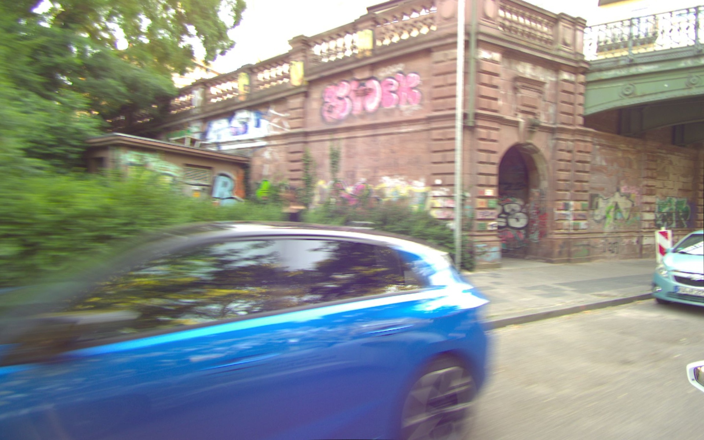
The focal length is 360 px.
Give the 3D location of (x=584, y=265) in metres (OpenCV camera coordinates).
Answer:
(7.08, 1.26, 11.13)

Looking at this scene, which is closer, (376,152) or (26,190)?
(26,190)

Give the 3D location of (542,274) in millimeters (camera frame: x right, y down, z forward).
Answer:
(4861, 1295, 9365)

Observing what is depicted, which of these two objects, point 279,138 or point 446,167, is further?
point 279,138

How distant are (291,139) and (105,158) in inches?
219

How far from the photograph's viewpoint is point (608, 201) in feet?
43.5

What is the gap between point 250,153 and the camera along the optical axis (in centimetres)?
1390

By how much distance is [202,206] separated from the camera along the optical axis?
9324mm

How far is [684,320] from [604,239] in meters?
8.05

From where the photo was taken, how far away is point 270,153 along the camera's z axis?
529 inches

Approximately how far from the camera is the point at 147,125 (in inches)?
642

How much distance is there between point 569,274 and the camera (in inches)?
376

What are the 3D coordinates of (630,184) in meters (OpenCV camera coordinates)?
(10.50, -1.38, 13.76)

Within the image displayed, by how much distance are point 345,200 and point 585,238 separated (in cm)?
826

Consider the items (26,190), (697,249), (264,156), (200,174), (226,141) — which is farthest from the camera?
(226,141)

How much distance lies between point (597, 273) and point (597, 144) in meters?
5.33

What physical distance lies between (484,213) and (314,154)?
19.3ft

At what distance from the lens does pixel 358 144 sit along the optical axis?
1168 centimetres

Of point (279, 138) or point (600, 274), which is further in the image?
point (279, 138)

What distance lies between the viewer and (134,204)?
6.32m

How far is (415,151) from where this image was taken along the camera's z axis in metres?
10.8

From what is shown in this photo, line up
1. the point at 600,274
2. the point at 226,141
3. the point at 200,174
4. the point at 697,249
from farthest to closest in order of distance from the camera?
the point at 226,141, the point at 200,174, the point at 600,274, the point at 697,249

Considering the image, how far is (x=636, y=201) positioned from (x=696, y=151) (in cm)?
494
